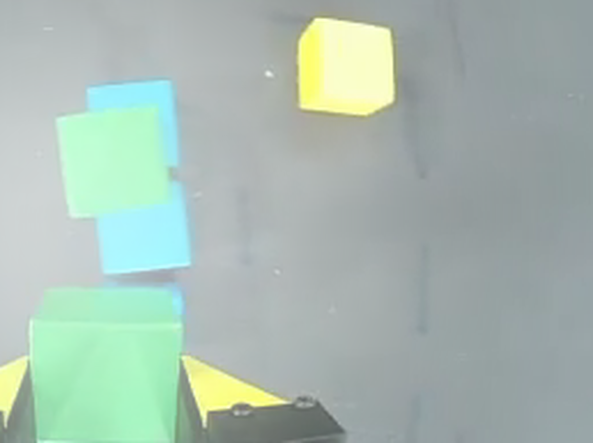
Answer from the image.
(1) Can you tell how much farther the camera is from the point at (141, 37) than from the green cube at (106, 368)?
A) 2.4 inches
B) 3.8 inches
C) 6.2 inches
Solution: B
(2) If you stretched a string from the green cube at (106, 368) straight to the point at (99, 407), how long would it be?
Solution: 0.4 inches.
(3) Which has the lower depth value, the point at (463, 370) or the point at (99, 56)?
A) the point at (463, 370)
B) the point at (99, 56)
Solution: B
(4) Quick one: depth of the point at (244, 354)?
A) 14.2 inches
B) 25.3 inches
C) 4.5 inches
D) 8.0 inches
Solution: D
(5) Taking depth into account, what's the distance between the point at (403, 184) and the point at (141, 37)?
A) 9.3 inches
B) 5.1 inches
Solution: B
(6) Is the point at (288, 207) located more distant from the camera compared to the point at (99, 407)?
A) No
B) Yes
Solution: B
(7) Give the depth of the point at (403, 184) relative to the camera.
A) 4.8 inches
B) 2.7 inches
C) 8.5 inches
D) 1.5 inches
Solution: C
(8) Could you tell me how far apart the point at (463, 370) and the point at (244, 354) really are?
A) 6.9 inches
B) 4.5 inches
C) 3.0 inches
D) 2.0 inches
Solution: B
